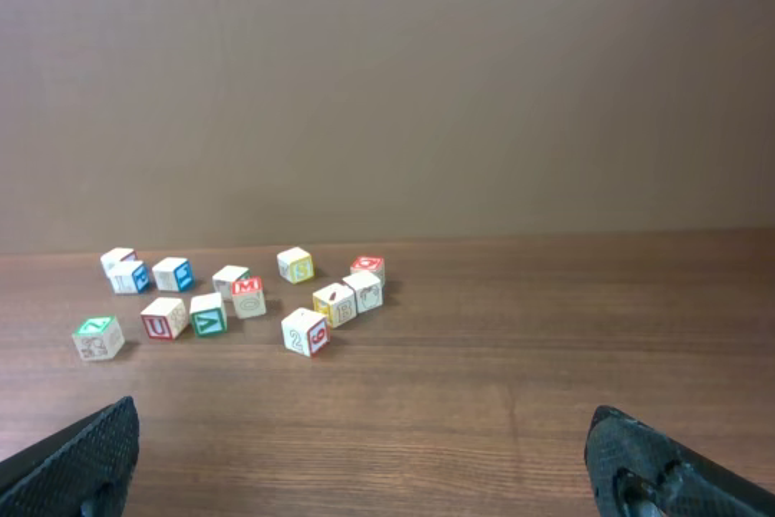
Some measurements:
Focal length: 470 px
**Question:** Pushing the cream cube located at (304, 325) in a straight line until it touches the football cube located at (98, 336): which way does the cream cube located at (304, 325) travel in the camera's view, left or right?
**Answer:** left

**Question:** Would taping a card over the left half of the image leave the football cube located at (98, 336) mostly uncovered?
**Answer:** no

